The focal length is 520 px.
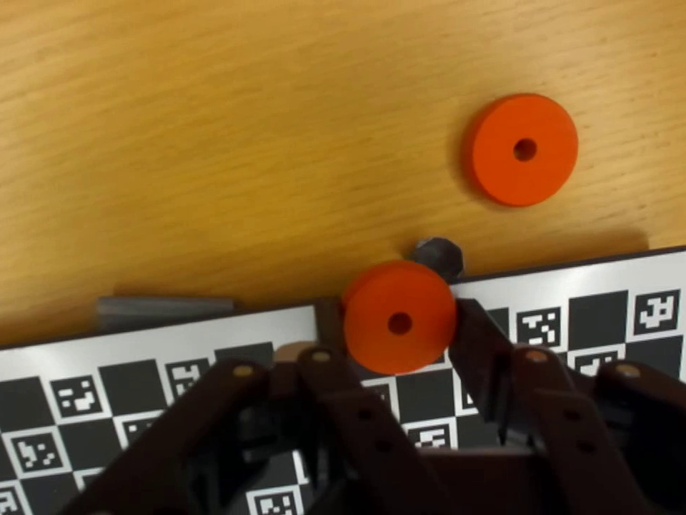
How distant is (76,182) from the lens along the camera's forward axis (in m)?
0.18

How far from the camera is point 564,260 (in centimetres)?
20.2

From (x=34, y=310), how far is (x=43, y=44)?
3.66 inches

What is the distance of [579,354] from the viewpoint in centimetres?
18.9

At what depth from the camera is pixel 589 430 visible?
0.316 ft

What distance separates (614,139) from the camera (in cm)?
19.3

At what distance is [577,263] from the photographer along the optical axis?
7.12 inches

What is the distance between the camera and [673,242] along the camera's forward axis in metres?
0.20

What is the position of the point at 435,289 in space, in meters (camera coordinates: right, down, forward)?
(0.028, 0.010, 0.162)

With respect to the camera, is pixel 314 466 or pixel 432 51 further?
pixel 432 51

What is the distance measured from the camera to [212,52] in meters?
0.17

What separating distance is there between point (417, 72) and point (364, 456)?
5.33 inches

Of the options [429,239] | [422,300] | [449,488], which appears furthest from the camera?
[429,239]

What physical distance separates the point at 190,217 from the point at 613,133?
15.2 centimetres

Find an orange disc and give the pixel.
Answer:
[400,304]

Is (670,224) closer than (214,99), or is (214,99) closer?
(214,99)

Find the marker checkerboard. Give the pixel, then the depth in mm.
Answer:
[30, 400], 173 mm

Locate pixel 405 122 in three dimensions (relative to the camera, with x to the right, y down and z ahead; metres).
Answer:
(0.021, -0.047, 0.183)

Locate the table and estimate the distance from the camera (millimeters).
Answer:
[58, 179], 176 millimeters
